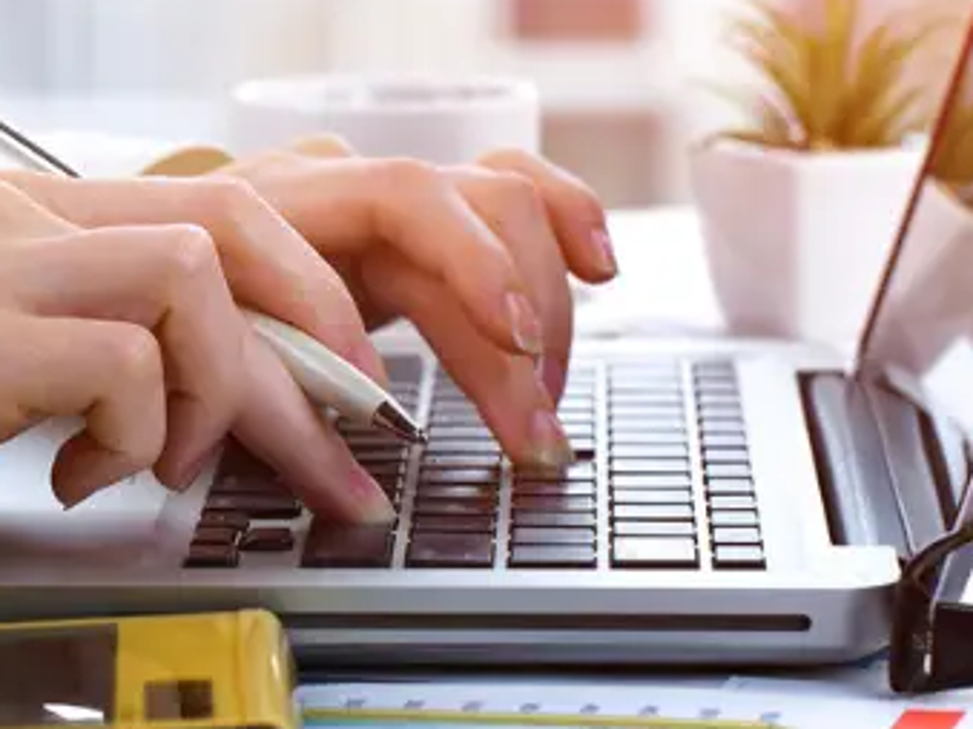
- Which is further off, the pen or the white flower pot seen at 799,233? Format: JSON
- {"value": "white flower pot"}
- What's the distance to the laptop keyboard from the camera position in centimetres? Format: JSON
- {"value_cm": 76.2}
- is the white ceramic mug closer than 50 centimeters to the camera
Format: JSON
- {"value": false}
